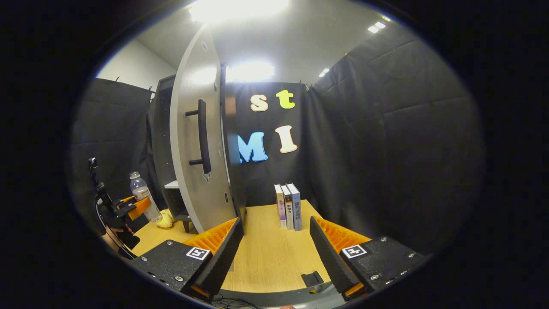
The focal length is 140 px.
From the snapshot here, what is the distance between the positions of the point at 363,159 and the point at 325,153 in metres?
0.416

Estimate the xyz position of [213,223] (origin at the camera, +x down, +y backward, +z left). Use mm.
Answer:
(176, -267, 146)

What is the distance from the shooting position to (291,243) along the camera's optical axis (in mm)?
518

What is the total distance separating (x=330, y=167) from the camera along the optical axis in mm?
1069

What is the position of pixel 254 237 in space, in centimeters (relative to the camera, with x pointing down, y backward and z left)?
(46.1, -58.7, 10.8)

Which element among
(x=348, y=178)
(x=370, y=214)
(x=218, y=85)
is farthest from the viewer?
(x=348, y=178)

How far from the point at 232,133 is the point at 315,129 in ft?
2.725

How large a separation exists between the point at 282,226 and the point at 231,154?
50.5 centimetres

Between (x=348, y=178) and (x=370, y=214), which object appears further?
(x=348, y=178)

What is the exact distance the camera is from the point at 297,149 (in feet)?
4.129

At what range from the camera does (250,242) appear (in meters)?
0.546

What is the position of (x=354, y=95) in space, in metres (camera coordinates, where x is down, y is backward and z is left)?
(-0.462, -0.708, -0.516)

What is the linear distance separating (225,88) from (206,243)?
0.615 metres

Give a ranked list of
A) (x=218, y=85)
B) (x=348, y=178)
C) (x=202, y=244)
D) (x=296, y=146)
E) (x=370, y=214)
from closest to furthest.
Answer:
1. (x=202, y=244)
2. (x=218, y=85)
3. (x=370, y=214)
4. (x=348, y=178)
5. (x=296, y=146)

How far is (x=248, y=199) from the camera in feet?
3.703

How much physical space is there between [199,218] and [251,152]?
3.358 ft

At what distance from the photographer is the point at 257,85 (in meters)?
1.332

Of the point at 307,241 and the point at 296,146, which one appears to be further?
the point at 296,146

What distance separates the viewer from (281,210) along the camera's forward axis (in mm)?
638

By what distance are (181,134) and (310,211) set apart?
0.840 meters

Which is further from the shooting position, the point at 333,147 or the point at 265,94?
the point at 265,94

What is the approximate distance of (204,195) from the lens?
25.8 centimetres

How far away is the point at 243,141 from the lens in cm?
121.5
